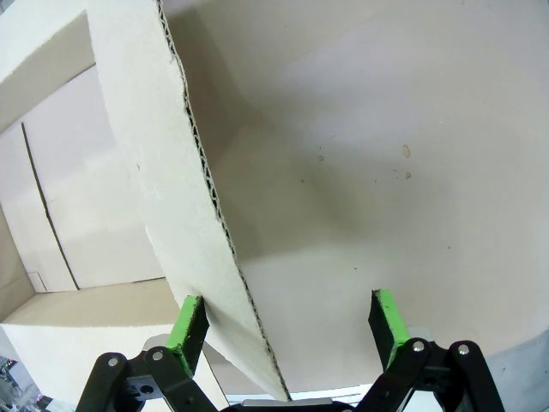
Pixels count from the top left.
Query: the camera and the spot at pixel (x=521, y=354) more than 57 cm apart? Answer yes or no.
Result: no
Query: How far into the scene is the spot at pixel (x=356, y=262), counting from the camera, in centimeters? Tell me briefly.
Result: The estimated depth of the spot at pixel (x=356, y=262) from the camera is 29.5 cm.
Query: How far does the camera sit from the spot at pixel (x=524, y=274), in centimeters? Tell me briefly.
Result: The spot at pixel (x=524, y=274) lies at roughly 27.4 cm from the camera.
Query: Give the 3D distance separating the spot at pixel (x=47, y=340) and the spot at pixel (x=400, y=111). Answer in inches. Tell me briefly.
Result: The distance from the spot at pixel (x=47, y=340) to the spot at pixel (x=400, y=111) is 17.5 in.
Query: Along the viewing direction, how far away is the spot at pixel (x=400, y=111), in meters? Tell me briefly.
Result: The depth of the spot at pixel (x=400, y=111) is 0.247 m.
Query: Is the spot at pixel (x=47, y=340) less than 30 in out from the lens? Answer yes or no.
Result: yes
